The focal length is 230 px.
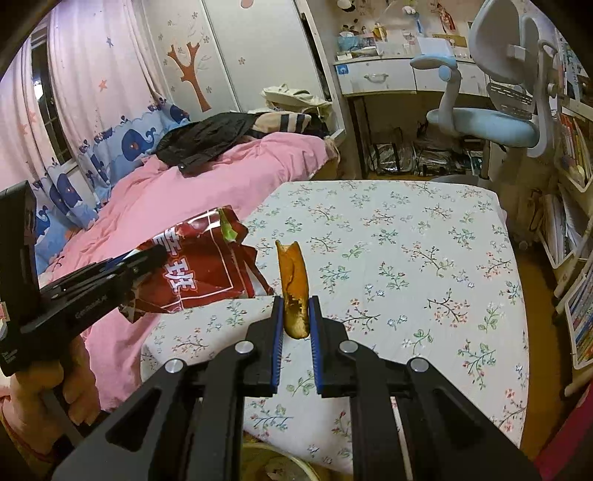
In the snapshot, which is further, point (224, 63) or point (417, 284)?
point (224, 63)

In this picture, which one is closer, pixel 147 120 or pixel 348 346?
pixel 348 346

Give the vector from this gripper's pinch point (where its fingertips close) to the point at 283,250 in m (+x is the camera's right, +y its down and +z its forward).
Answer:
(-0.009, -0.035, 0.010)

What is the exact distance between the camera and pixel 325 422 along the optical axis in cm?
16.0

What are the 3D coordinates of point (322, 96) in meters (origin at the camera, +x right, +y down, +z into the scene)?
(0.143, -0.827, 1.034)

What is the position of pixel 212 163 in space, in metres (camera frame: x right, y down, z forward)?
(-0.294, -0.298, 0.722)

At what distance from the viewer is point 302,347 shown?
232 mm

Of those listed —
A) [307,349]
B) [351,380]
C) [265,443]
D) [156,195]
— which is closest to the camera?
[351,380]

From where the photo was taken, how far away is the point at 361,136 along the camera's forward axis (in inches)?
50.49

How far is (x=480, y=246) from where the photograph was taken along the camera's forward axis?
25.4cm

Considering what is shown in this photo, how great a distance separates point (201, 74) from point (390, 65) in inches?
47.80

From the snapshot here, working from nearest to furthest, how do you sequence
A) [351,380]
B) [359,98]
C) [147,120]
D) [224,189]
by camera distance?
[351,380] < [224,189] < [147,120] < [359,98]

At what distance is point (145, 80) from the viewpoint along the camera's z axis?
976 mm

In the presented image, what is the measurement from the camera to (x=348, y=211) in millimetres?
411

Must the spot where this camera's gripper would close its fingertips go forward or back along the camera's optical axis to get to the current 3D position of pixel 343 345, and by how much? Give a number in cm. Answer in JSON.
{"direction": "back", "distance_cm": 5.6}

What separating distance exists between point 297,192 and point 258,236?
0.536 ft

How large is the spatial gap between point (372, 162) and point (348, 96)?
51.6 cm

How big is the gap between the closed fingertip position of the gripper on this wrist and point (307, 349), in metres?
0.122

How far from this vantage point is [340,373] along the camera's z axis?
6.4 centimetres

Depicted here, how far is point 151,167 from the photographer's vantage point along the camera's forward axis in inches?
43.83

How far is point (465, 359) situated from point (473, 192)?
35.0 centimetres

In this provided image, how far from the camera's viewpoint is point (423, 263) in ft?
0.889

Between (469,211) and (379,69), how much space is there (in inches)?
39.77

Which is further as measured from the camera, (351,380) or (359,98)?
(359,98)

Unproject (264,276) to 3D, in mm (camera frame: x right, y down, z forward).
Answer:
(-47, 41, 337)

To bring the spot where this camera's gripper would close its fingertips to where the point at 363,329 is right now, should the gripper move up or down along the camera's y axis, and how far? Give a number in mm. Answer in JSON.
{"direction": "down", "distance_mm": 51}

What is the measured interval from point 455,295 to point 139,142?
5.686 ft
